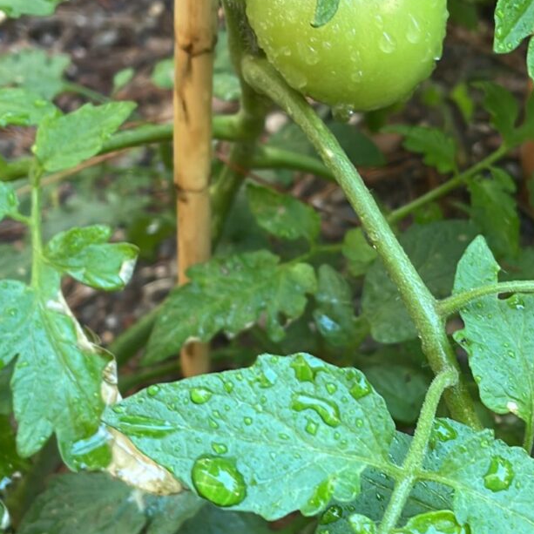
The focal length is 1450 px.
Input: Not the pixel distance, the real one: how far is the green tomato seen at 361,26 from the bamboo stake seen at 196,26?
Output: 10.2 cm
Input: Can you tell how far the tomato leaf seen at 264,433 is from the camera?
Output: 36.0 cm
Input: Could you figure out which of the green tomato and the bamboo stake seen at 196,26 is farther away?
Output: The bamboo stake
